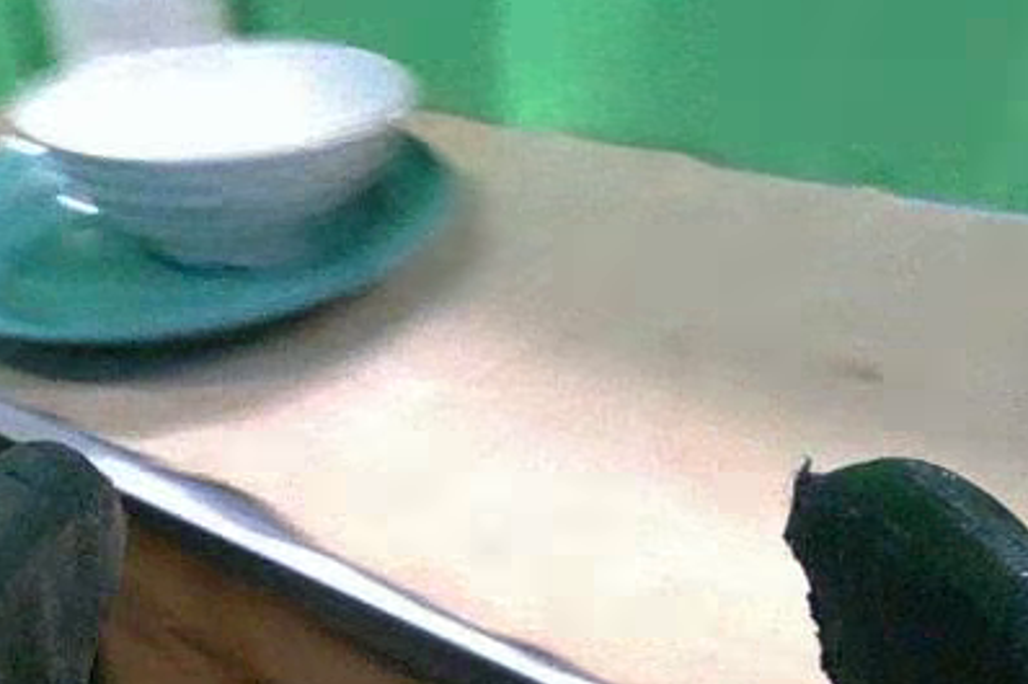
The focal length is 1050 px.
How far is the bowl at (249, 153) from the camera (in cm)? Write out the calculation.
Real span ≈ 12.4 cm
Edge pixels: (45, 153), (393, 153)
Apparent span = 393 − 45 = 348 px
Distance = focal length × real span / apparent span = 1050 × 12.4 / 348 = 37.4 cm
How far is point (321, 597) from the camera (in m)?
0.26
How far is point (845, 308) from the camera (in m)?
0.36
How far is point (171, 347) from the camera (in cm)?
35.7
